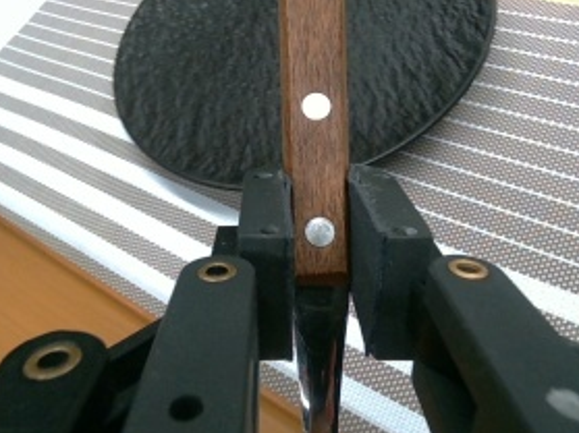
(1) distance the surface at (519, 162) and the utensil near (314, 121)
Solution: That's roughly 15.3 cm.
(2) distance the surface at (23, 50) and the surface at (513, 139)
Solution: That's roughly 34.0 cm.
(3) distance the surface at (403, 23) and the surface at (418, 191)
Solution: That's roughly 9.7 cm.
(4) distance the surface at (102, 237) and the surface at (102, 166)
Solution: That's roughly 4.7 cm.
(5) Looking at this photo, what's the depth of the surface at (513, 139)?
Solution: About 20.9 cm.
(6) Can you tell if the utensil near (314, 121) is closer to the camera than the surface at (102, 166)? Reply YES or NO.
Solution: YES
